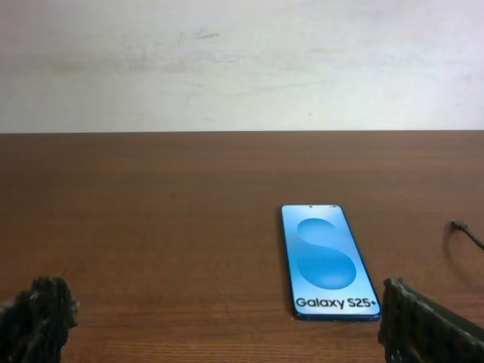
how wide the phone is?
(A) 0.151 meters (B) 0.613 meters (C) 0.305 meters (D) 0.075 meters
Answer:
D
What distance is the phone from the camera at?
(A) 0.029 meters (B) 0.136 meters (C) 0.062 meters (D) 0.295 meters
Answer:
D
